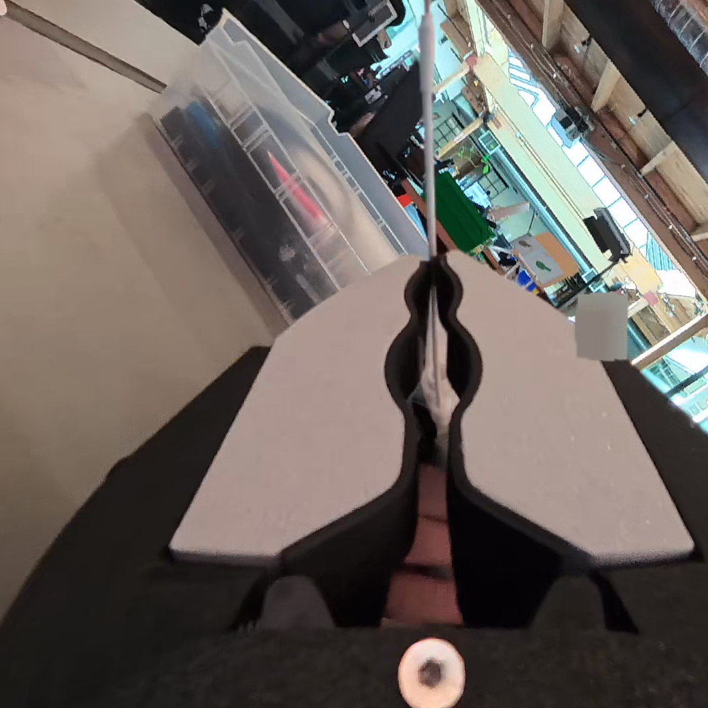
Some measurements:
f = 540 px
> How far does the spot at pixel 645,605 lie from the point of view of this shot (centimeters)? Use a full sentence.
The distance from the camera to the spot at pixel 645,605 is 5.7 cm.
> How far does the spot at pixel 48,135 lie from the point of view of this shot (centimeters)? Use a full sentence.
The distance from the camera to the spot at pixel 48,135 is 32.0 cm.
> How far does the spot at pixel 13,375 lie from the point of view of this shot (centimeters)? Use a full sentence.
The distance from the camera to the spot at pixel 13,375 is 21.4 cm.
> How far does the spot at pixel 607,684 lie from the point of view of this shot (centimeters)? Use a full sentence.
The distance from the camera to the spot at pixel 607,684 is 4.8 cm.
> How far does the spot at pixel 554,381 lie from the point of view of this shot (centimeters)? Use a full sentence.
The distance from the camera to the spot at pixel 554,381 is 8.4 cm.
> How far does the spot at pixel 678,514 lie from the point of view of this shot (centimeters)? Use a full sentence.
The distance from the camera to the spot at pixel 678,514 is 6.3 cm.
